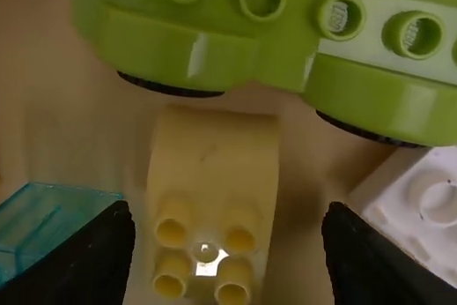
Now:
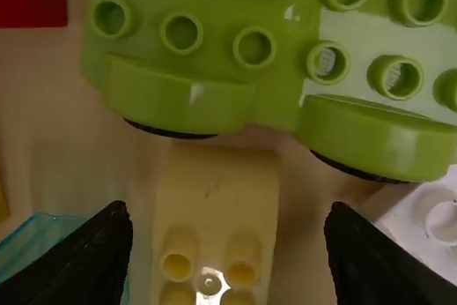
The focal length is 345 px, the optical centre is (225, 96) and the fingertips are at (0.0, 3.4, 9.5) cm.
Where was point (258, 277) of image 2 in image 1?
[257, 244]
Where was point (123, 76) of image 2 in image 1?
[120, 26]
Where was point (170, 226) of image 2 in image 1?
[164, 192]
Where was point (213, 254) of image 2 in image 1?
[209, 220]
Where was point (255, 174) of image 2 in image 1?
[256, 140]
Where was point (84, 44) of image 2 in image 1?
out of view
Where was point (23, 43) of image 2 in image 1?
[8, 0]
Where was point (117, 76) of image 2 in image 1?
[113, 26]
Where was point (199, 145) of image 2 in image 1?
[196, 109]
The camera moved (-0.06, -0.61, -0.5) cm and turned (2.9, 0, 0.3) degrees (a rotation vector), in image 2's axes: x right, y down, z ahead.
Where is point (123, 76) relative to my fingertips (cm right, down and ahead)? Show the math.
In image 1: (120, 26)
Lens distortion: small
With the camera's turn undone = (120, 26) rotated by (-2.9, 0, -0.3) degrees = (121, 45)
Shift in y = 45 - 76 = -31 px
Pixels from centre = 45 - 96 = -51 px
Depth = (focal length * move down - pixels from centre * move ahead) / shift = (345 * (-0.61) - (-51) * (-0.5)) / (-31) = (-210.45 - 25.5) / (-31) = -235.95 / (-31) = 7.6 cm
Right of the camera = (x - centre x) * depth / focal length = (123 - 225) * 7.6 / 345 = -2.2 cm
Down from the camera = (y - centre y) * depth / focal length = (76 - 96) * 7.6 / 345 = -0.4 cm
From the fingertips = (right, down, depth) - fingertips = (-2.2, -0.4, 7.6) - (0.0, 3.4, 9.5) = (-2.2, -3.8, -1.9) cm
Between the fingers? no
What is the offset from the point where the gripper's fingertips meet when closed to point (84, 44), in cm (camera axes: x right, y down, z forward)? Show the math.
In image 1: out of view, so can't triangulate
Depth: about 8.3 cm
Right of the camera = (x - centre x) * depth / focal length = (84 - 225) * 8.3 / 345 = -3.4 cm
Down from the camera = (y - centre y) * depth / focal length = (44 - 96) * 8.3 / 345 = -1.3 cm
From the fingertips = (right, down, depth) - fingertips = (-3.4, -1.3, 8.3) - (0.0, 3.4, 9.5) = (-3.4, -4.7, -1.2) cm
Between the fingers? no
